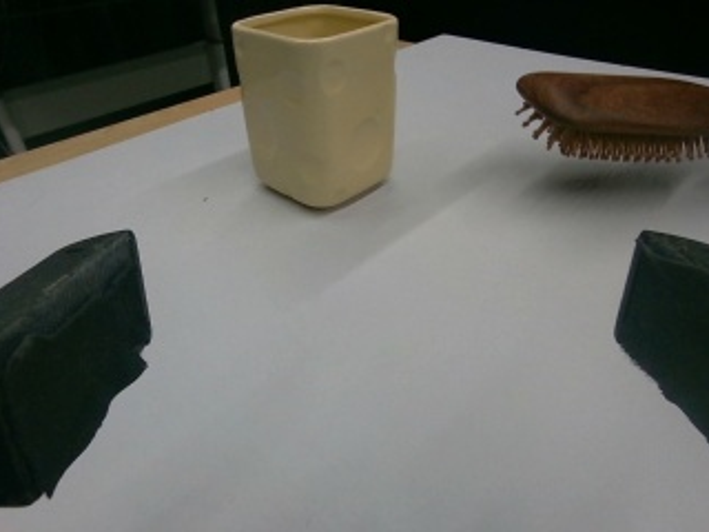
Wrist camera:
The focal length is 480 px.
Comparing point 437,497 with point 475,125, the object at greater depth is point 475,125.
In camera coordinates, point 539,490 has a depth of 17 cm.
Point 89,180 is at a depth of 37 cm.
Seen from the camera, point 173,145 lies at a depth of 42 cm.
